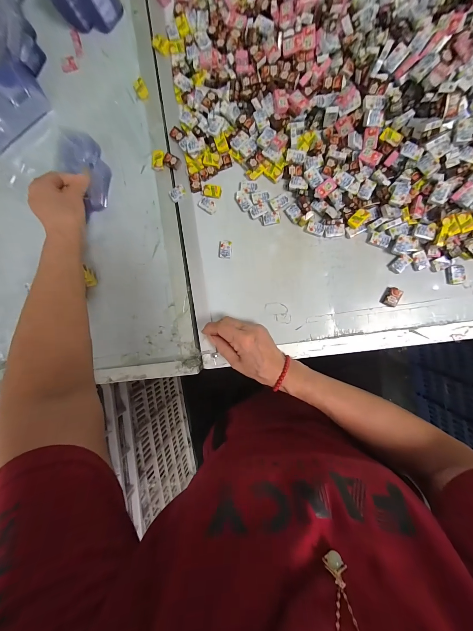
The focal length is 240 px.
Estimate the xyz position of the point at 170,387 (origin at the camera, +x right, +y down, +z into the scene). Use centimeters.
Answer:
(-27.1, 29.6, 100.8)

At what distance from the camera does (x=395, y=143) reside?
1.057 feet

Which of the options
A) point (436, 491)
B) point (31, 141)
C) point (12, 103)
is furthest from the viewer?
point (31, 141)

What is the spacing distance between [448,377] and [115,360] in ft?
3.211

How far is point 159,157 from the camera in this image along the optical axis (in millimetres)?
388

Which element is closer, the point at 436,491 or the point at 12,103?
the point at 436,491

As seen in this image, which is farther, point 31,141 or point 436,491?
point 31,141

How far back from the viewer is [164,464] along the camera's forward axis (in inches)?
34.95

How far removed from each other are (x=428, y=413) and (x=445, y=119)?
1.009 m

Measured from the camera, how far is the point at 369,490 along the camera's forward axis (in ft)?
0.702

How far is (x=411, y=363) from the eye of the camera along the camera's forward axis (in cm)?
93.3

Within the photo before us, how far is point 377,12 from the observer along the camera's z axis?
1.055 ft

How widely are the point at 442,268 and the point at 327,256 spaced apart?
15.3cm

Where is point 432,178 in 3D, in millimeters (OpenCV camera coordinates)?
(254, -177, 317)

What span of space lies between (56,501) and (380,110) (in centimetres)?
52.9

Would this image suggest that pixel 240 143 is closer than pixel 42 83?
Yes

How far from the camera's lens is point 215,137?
0.362 metres

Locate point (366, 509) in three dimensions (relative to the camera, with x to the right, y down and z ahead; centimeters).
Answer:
(10.6, 15.7, 19.9)

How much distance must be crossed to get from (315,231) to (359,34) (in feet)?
0.786

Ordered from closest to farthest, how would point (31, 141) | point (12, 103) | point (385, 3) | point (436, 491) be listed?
point (436, 491) < point (385, 3) < point (12, 103) < point (31, 141)

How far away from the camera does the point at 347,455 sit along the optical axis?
25.5cm

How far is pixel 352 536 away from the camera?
18.3 centimetres

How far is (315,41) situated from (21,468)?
0.559 metres
